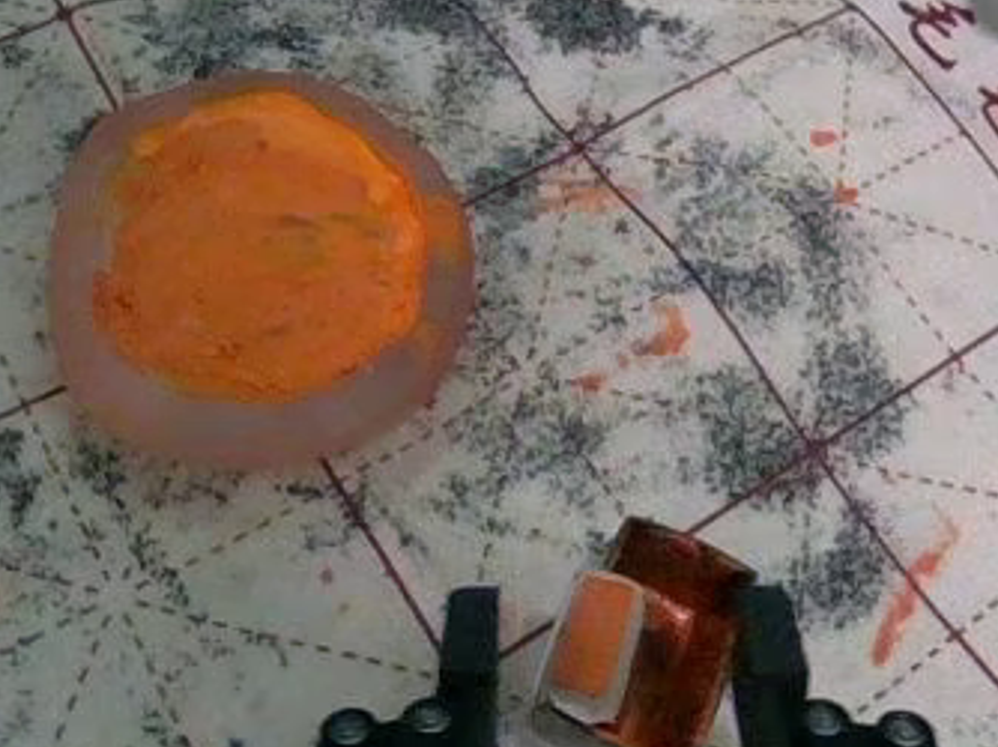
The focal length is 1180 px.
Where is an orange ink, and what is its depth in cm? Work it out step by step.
Location: (267, 237)
Opposite edges: (116, 220), (422, 277)
Size in pixels = sqrt((422 - 116)^2 + (277 - 220)^2) = 311 px
Real size: about 6.9 cm
Depth = focal length * real size / size in pixels = 1180 * 6.9 / 311 = 26.2 cm
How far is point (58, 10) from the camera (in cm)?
30.7
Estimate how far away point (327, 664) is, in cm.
23.2
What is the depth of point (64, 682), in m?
0.223
